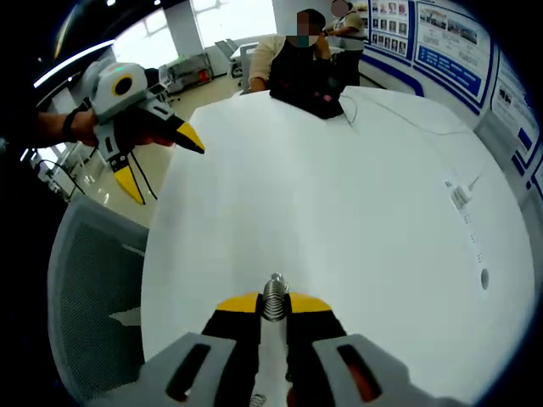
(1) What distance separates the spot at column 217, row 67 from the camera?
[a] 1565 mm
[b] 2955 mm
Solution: [b] 2955 mm
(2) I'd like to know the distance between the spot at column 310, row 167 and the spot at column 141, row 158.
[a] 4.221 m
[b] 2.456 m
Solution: [b] 2.456 m
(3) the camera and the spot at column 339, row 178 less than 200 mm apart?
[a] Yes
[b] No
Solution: [b] No
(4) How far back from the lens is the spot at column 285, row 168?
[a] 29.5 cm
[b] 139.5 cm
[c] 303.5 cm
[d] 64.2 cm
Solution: [a] 29.5 cm
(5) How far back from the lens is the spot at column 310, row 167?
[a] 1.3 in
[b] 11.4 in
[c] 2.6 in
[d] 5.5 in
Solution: [b] 11.4 in
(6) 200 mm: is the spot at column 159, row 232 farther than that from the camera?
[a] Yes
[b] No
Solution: [a] Yes
